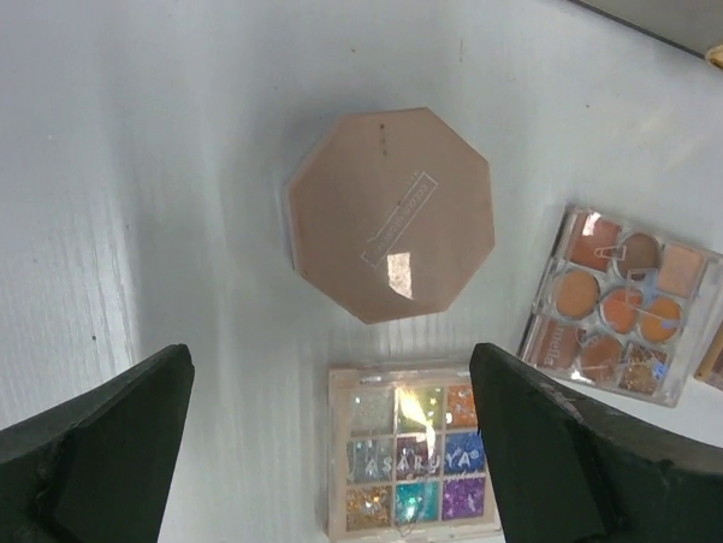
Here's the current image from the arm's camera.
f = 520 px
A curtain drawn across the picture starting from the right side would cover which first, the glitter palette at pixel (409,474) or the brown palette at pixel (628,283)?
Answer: the brown palette
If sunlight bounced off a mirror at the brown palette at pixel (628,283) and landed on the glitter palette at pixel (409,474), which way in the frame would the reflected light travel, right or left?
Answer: left
